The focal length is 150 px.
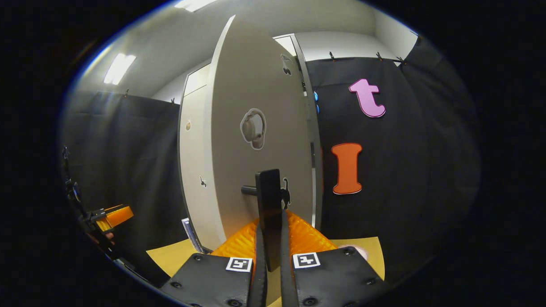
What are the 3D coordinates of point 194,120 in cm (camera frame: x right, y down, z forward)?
(-27.9, -13.6, 44.4)

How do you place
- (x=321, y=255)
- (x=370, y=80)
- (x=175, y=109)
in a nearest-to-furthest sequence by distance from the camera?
(x=321, y=255) < (x=370, y=80) < (x=175, y=109)

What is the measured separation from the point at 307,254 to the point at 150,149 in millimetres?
1482

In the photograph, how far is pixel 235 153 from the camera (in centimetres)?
14.9

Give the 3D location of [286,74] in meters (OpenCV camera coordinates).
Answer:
(0.030, -0.197, 0.267)

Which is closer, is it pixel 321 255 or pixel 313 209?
pixel 321 255

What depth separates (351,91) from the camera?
612 mm

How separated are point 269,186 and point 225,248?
0.069 m

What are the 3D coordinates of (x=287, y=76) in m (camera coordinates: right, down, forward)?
(0.034, -0.192, 0.272)

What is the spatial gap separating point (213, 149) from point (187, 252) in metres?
0.844

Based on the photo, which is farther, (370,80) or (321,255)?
(370,80)

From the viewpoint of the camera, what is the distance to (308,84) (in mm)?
299

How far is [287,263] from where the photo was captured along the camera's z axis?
0.059 metres

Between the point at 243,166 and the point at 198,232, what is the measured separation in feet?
1.805

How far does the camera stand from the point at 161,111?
1071mm

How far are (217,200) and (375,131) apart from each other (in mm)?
742

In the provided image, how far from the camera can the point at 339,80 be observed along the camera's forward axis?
63.6 cm

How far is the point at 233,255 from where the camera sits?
68 mm

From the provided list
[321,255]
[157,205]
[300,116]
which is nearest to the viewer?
[321,255]

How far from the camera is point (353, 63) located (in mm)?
596

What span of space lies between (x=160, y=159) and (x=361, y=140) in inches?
60.99

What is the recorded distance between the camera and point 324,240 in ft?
0.266
